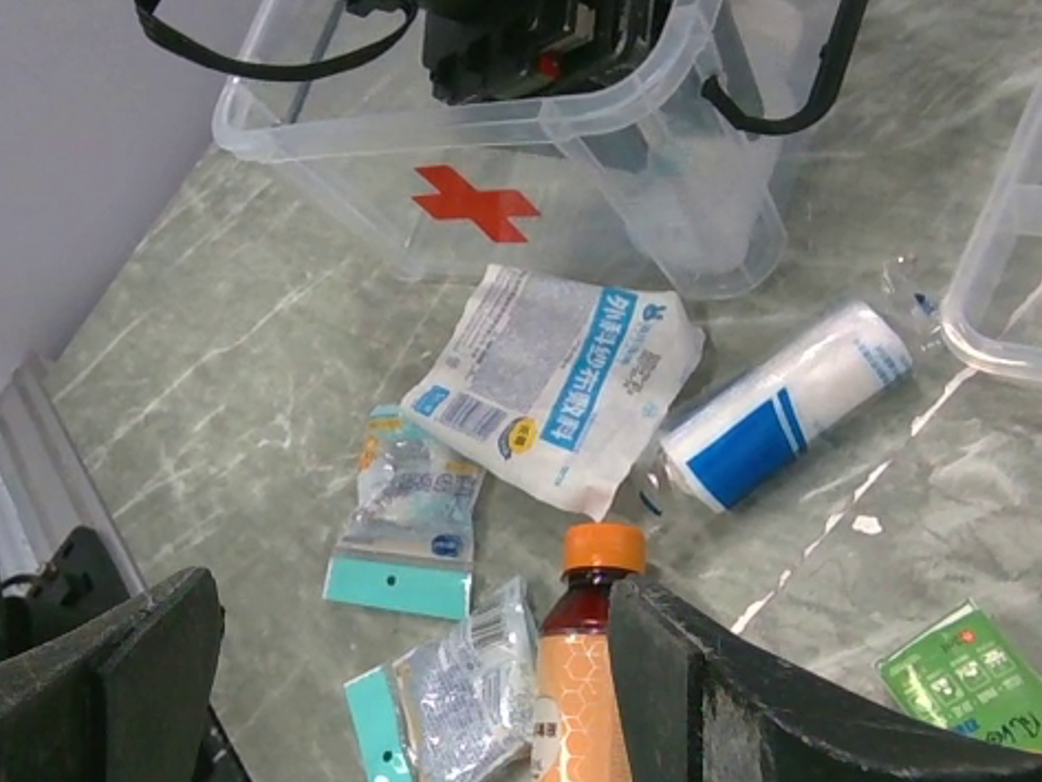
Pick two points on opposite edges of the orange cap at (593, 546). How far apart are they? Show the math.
True size ≈ 2.7 cm
Edge pixels: (564, 545), (644, 548)
Size in pixels = √((644 - 564)² + (548 - 545)²) = 80 px
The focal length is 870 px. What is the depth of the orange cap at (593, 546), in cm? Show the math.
Depth = focal length · true size / size in pixels = 870 · 2.7 / 80 = 29.4 cm
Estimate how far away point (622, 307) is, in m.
0.348
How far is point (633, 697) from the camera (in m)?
0.134
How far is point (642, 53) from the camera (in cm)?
24.5
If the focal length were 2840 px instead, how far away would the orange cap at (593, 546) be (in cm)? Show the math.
Depth = focal length · true size / size in pixels = 2840 · 2.7 / 80 = 95.9 cm
